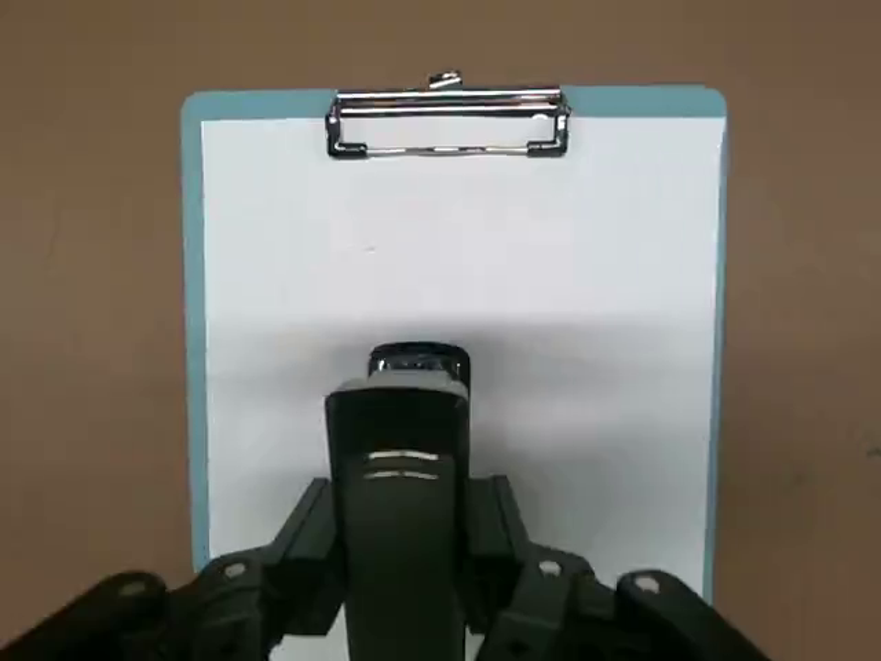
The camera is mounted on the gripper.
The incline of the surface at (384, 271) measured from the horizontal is 0°.
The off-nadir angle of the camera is 4°.
